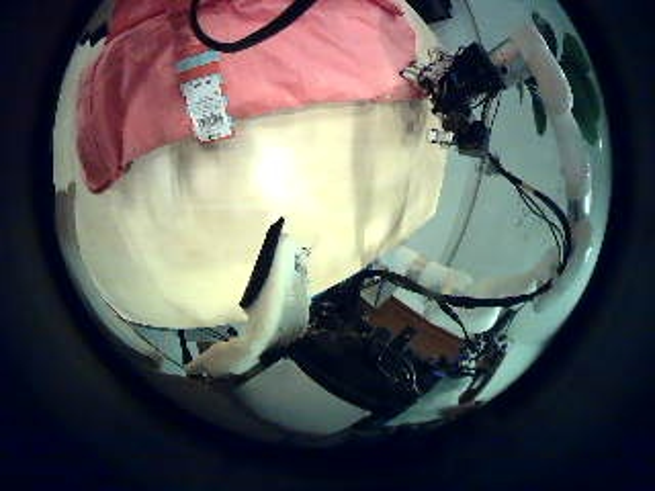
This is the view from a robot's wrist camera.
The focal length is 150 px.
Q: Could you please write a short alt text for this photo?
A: A fisheye view looks down on fabric with a white label lying on a pale surface, with cables and electronic parts nearby.
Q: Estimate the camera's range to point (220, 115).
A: roughly 12 cm
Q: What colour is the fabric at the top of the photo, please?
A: Pinkish red
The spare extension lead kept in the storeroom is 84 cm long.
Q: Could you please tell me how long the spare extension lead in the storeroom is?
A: The spare extension lead in the storeroom is 84 cm long.
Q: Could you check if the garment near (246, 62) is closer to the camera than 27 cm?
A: yes
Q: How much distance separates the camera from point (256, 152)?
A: roughly 17 cm
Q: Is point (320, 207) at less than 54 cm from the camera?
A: yes
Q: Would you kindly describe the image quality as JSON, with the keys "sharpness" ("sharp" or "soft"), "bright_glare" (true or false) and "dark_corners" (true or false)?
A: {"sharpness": "soft", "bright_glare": true, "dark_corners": true}
